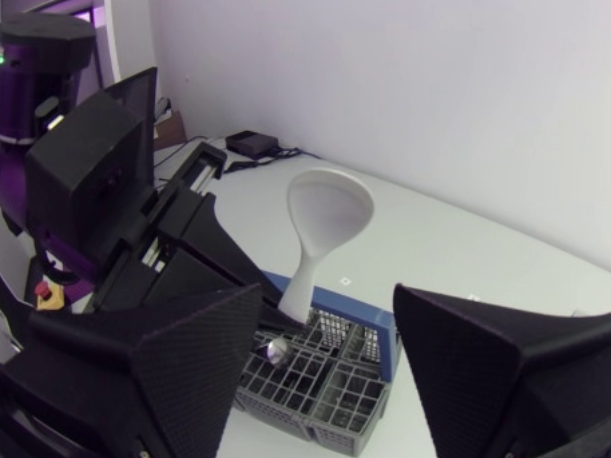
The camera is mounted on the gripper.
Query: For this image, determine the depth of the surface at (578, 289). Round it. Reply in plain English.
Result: Measured from the camera, the surface at (578, 289) is 0.41 m away.
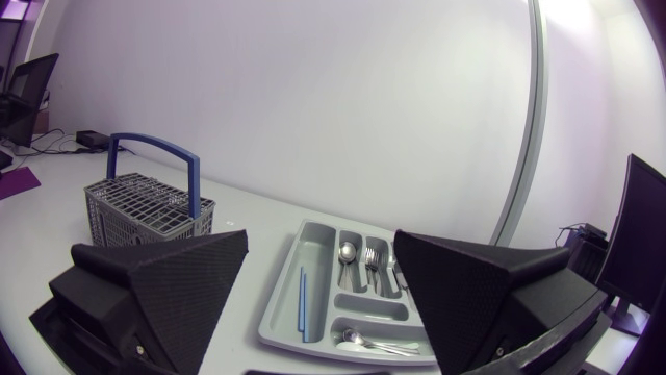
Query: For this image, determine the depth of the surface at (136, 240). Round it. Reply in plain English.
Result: Measured from the camera, the surface at (136, 240) is 0.24 m away.
